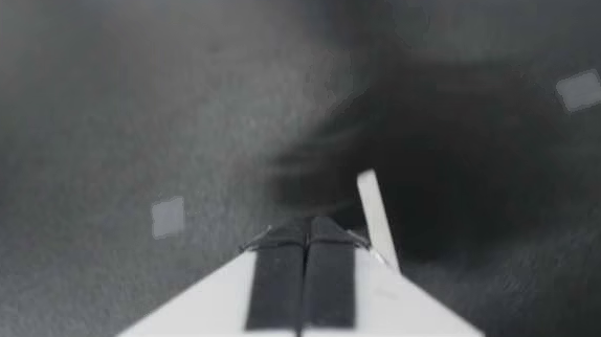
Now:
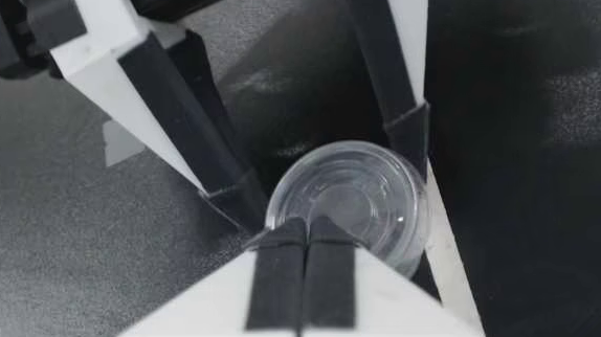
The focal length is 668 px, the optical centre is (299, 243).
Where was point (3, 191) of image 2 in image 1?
[63, 247]
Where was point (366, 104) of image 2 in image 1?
[355, 215]
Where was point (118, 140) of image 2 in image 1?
[164, 219]
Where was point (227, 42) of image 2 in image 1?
[255, 158]
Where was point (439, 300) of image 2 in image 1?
out of view
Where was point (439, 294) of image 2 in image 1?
out of view
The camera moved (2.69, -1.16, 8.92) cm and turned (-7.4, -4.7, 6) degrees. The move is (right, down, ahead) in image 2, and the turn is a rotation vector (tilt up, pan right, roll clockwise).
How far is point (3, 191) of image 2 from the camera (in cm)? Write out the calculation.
Match in image 1: (63, 247)
Lens distortion: small
Without the rotation = (63, 247) rotated by (7.4, 4.7, -6) degrees = (119, 183)
Disparity in x = 119 - 3 = 116 px
Pixels from centre = 119 - 299 = -180 px
Depth = (focal length * move right - pixels from centre * move ahead) / disparity = (668 * 2.69 - (-180) * 8.92) / 116 = (1796.92 - (-1605.6)) / 116 = 3402.52 / 116 = 29.3 cm
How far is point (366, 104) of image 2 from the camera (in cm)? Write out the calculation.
Match in image 1: (355, 215)
Lens distortion: small
Without the rotation = (355, 215) rotated by (7.4, 4.7, -6) degrees = (404, 118)
Disparity in x = 404 - 366 = 38 px
Pixels from centre = 404 - 299 = 105 px
Depth = (focal length * move right - pixels from centre * move ahead) / disparity = (668 * 2.69 - 105 * 8.92) / 38 = (1796.92 - 936.6) / 38 = 860.32 / 38 = 22.6 cm
